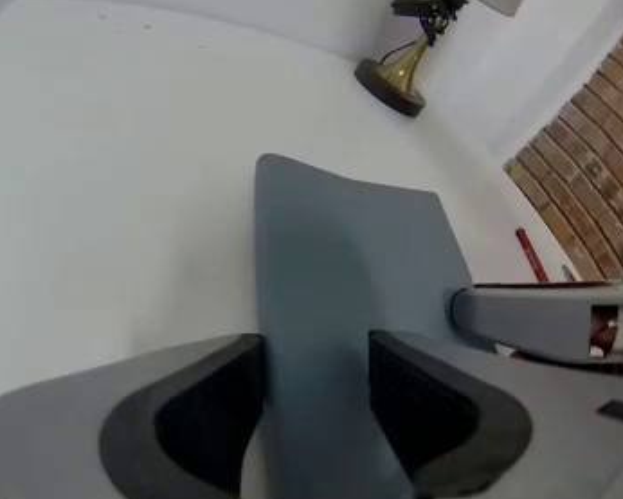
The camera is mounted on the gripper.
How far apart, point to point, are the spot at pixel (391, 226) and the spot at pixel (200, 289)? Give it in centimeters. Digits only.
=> 10.7
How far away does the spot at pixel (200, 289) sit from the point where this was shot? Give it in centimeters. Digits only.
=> 11.8
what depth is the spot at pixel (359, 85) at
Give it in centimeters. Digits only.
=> 34.8
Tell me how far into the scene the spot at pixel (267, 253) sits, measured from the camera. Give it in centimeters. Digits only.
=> 12.3
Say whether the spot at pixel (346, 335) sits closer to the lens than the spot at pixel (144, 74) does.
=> Yes.
